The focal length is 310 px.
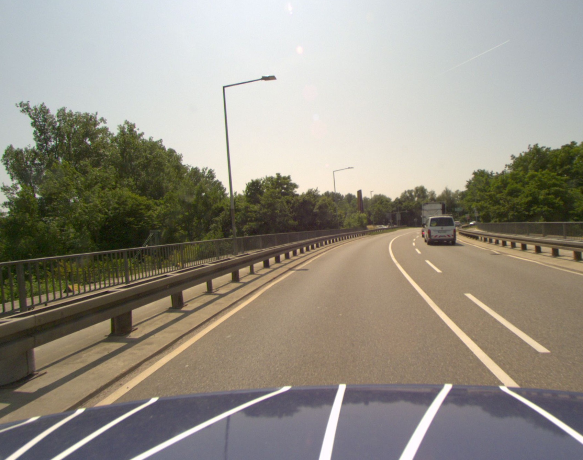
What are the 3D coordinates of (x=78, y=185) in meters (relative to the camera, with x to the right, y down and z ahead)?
(-23.48, -5.09, 40.06)

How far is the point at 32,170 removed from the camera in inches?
2366

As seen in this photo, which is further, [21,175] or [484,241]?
[21,175]

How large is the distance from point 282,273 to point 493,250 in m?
11.5

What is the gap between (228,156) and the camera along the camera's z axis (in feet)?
52.6

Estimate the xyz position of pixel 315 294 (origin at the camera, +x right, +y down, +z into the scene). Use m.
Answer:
(0.63, 1.56, 7.49)

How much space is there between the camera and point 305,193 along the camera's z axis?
4232cm

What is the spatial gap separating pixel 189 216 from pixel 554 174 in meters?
58.3

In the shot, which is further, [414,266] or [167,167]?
[167,167]

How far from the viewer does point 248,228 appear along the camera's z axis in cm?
3784

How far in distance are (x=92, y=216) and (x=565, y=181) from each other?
67201 millimetres

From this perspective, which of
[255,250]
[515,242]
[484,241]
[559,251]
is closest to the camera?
[559,251]

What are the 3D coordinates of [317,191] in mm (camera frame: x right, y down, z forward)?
(3887, -5267, 43339)

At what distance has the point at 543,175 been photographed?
46.2m

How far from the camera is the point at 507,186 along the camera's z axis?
4816 centimetres

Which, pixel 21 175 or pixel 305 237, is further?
pixel 21 175

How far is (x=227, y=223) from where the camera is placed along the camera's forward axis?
45.2 m

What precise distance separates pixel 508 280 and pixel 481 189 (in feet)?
180

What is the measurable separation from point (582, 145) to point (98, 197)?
3279 inches

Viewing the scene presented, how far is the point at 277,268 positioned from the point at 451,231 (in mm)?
12199

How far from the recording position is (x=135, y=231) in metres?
45.6

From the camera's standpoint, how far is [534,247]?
10.9 meters

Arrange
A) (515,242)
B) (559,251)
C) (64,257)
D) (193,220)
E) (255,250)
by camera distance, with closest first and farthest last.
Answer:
(559,251)
(515,242)
(255,250)
(64,257)
(193,220)
